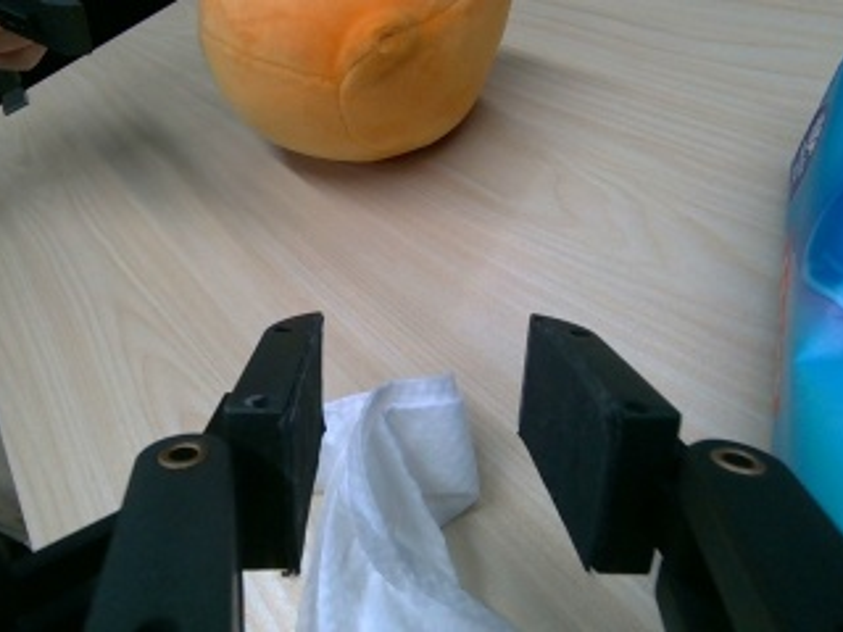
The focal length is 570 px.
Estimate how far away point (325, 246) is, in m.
0.259
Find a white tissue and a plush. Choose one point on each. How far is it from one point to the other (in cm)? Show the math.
White tissue: pixel (399, 467), depth ≈ 15.3 cm
Plush: pixel (351, 75), depth ≈ 21.5 cm
Difference in the image plane ≈ 13.2 cm
Depth difference = 21.5 - 15.3 = 6.2 cm
Distance = sqrt(difference in the image plane^2 + depth difference^2) = sqrt(13.2^2 + 6.2^2) = 14.6 cm
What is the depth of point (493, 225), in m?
0.237
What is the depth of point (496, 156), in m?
0.264
